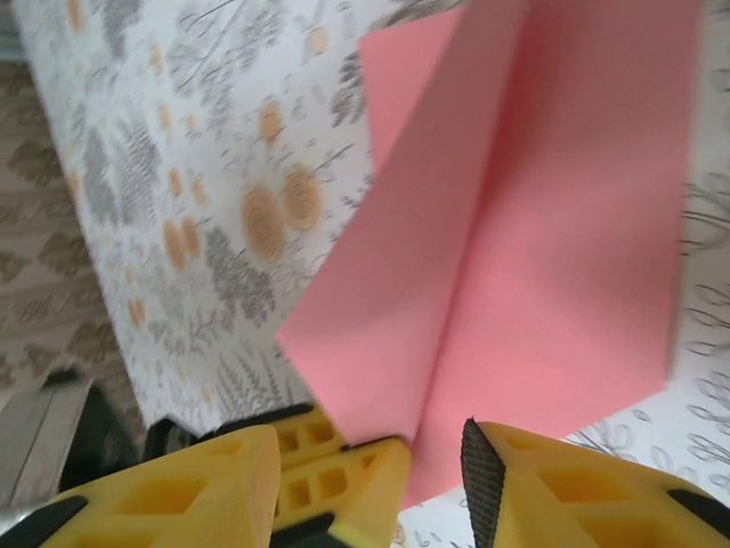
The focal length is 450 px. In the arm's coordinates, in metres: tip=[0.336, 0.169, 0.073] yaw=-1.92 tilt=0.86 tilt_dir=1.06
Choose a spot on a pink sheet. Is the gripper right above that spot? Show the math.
Pink sheet: at (553, 333)
Going straight down, the gripper lands at: (528, 348)
Offset right in the picture: about 0.007 m
Offset up in the picture: about 0.008 m
Picture right, in the arm's axes = (cos(yaw), sin(yaw)) = (cos(-1.92), sin(-1.92)) = (-0.342, -0.940)
Picture up, in the arm's axes = (-sin(yaw), cos(yaw)) = (0.940, -0.342)
Move = offset right * picture right + offset up * picture up = 0.007 * (-0.342, -0.940) + 0.008 * (0.940, -0.342) = (0.005, -0.009) m
Goal = tip + move = (0.336, 0.169) + (0.005, -0.009) = (0.341, 0.160) m
Distance to move = sqrt(0.005^2 + (-0.009)^2) = 0.010 m
Lined up (within 0.02 m)? 0.010 < 0.02, so yes
